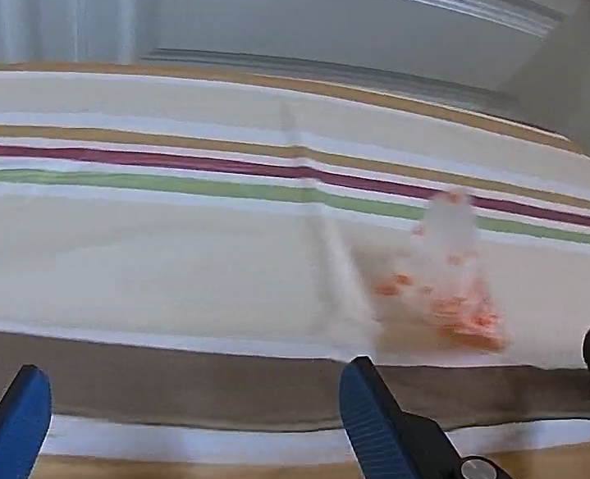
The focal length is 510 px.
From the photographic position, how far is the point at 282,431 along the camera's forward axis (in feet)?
0.524

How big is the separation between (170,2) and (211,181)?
42.9 cm

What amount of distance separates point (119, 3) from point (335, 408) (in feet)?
1.865

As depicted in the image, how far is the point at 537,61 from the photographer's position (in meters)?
0.731

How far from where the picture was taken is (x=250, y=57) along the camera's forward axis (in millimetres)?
643

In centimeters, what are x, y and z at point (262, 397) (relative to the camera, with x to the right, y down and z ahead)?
(-1.0, 5.4, 16.7)

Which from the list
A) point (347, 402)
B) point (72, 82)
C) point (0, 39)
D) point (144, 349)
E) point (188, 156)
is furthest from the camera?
point (0, 39)

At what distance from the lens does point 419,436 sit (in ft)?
0.289

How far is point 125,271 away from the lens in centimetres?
19.4

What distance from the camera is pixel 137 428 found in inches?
5.79

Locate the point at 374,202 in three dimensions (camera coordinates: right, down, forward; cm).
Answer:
(4.3, -2.0, 26.8)

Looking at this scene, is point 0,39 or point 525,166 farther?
point 0,39

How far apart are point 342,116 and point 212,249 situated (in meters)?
0.163

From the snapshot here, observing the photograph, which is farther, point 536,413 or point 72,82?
point 72,82

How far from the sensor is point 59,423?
140 millimetres

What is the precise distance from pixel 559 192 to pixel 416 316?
200 millimetres

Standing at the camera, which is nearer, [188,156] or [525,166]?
[188,156]

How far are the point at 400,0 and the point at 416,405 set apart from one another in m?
0.597

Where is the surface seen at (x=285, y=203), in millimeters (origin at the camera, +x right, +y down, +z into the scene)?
(-4, -18, 249)

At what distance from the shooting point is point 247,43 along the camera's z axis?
24.69 inches

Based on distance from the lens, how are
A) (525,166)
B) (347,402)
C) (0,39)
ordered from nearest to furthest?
(347,402) < (525,166) < (0,39)

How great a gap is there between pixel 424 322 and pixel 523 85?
70.7cm

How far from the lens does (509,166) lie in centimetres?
34.3
